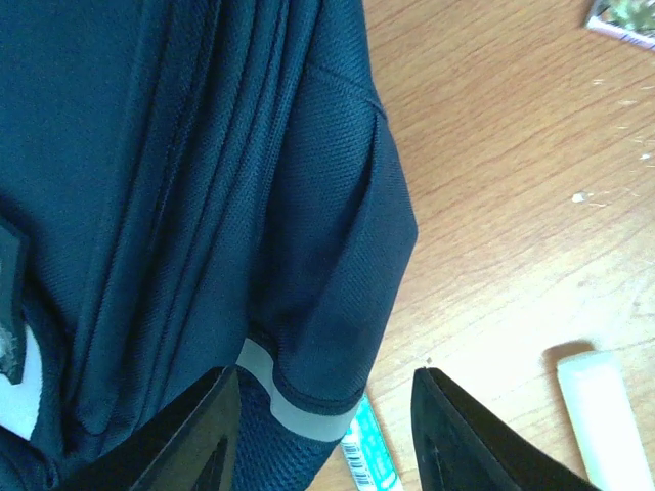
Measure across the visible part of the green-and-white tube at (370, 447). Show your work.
True size ≈ 1.8 cm
Edges: (346, 457), (384, 442)
Size in the image = √((384 - 346)² + (457 - 442)²) = 41 px
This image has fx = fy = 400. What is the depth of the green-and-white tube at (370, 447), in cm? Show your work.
Depth = focal length × true size / size in the image = 400 × 1.8 / 41 = 17.6 cm
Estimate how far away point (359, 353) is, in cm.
11.4
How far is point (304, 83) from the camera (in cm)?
8.8
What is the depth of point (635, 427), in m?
0.166
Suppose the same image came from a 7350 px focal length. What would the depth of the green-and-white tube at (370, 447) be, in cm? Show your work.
Depth = focal length × true size / size in the image = 7350 × 1.8 / 41 = 322.7 cm
